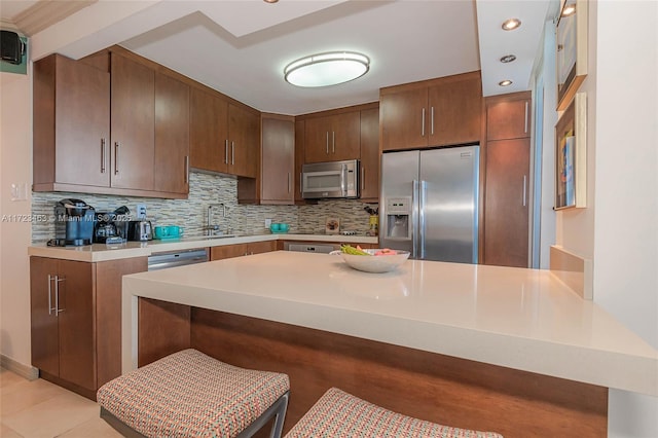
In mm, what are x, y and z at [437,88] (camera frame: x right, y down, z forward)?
(1012, -1214, 3051)

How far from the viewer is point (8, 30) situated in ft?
7.13

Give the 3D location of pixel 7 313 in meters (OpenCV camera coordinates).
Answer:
(-2.35, 0.69, 2.39)

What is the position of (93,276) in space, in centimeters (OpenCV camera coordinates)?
(-137, 33, 190)

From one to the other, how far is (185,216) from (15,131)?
1.41m

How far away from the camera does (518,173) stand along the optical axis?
283 centimetres

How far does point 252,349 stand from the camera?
1.18m

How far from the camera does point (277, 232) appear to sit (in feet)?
13.7

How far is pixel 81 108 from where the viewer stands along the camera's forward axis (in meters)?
2.22

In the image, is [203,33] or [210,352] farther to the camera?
[203,33]

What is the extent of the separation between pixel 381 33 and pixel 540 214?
73.1 inches

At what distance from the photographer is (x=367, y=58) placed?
2.58m

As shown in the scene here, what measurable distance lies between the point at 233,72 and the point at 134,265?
6.01 ft

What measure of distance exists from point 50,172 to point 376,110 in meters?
2.92

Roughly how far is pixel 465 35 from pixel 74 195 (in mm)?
3056

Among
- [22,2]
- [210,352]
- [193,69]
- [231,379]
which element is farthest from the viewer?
[193,69]

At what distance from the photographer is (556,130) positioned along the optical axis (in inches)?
51.3

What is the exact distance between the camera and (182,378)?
0.92m

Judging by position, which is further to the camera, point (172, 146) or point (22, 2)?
point (172, 146)

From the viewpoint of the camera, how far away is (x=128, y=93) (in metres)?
2.50

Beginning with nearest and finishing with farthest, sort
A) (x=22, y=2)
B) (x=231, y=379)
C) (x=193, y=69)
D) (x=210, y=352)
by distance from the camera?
(x=231, y=379) → (x=210, y=352) → (x=22, y=2) → (x=193, y=69)

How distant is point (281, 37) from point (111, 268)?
6.22 feet

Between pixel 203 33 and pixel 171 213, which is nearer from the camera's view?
pixel 203 33
